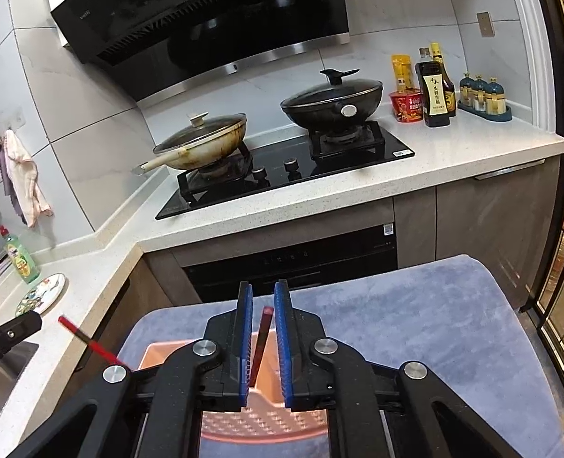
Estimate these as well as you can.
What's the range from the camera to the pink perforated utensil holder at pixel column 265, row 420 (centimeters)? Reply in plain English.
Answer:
Looking through the camera, the pink perforated utensil holder at pixel column 265, row 420 is about 24.7 cm away.
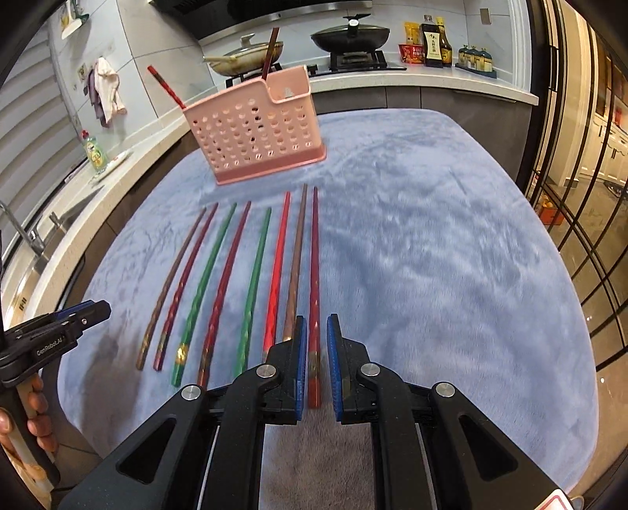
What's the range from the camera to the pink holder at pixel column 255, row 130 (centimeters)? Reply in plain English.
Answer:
Looking through the camera, the pink holder at pixel column 255, row 130 is about 29.1 cm away.
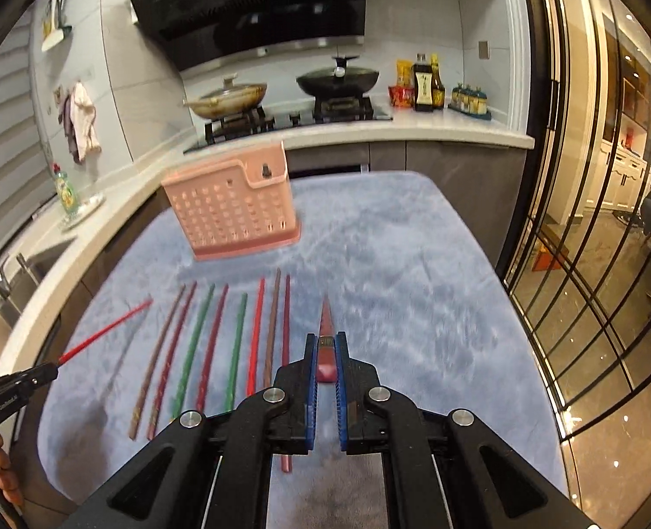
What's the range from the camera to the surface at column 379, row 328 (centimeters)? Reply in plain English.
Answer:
Looking through the camera, the surface at column 379, row 328 is about 26.9 cm away.
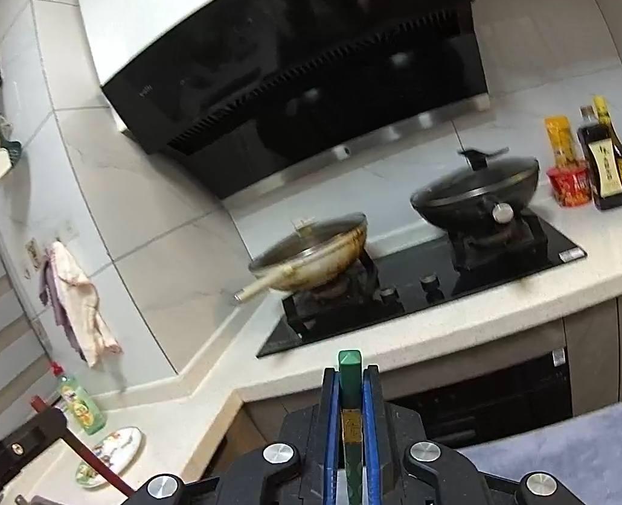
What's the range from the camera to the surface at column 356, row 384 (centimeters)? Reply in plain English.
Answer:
Looking through the camera, the surface at column 356, row 384 is about 11.1 cm away.
